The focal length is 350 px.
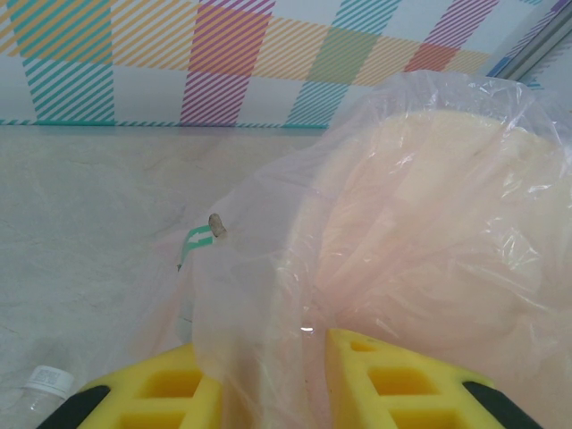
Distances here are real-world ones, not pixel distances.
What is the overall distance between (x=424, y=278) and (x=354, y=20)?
0.378 metres

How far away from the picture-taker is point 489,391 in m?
0.060

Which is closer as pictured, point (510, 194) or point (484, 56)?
point (510, 194)

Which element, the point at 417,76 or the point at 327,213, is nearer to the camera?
the point at 327,213

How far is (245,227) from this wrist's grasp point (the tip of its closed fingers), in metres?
0.034

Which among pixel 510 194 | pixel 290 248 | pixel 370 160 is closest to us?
pixel 290 248

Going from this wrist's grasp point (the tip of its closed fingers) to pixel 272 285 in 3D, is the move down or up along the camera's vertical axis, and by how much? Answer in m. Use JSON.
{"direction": "up", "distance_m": 0.020}

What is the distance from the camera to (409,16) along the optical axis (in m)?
0.487

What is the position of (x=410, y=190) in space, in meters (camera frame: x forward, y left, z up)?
(0.189, -0.070, 0.013)

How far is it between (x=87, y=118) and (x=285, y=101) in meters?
0.281

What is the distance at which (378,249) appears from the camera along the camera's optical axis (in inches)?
8.28

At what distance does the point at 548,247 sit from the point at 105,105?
48.0cm

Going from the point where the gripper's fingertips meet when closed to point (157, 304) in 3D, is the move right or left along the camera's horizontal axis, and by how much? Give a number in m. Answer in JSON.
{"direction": "left", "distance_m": 0.127}

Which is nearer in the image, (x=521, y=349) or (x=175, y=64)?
(x=521, y=349)

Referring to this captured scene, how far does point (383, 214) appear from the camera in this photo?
195 millimetres

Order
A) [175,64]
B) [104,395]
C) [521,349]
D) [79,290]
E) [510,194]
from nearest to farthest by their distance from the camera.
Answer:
[104,395] < [510,194] < [521,349] < [79,290] < [175,64]

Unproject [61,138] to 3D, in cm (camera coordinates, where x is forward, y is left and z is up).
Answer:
(42.0, 26.6, 9.4)

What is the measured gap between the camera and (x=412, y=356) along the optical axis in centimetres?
7.3

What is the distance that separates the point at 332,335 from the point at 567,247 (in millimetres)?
198

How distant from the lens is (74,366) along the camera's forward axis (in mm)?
306

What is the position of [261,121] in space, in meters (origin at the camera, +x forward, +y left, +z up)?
(0.568, 0.032, 0.152)

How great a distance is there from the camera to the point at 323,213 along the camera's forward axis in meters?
0.091

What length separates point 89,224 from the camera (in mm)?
376

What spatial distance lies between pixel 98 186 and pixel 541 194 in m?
0.414

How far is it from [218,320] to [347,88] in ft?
1.830

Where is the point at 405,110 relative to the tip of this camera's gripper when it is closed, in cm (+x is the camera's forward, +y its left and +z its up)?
(4.6, -4.9, 7.7)

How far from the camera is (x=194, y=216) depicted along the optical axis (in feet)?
1.401
